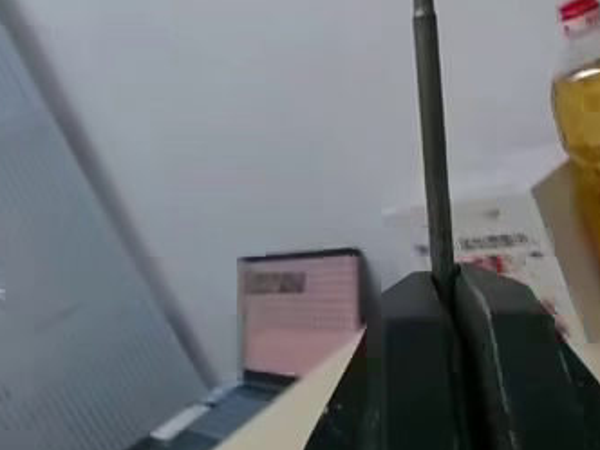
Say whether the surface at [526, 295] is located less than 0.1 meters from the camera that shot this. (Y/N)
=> Y.
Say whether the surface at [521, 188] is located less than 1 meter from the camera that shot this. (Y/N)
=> Y.
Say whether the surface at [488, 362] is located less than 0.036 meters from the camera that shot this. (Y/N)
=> N.
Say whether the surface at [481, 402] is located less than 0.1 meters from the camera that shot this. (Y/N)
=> Y.
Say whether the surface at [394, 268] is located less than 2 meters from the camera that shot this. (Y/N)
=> Y.
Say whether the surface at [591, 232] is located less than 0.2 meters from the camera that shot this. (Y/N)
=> N.
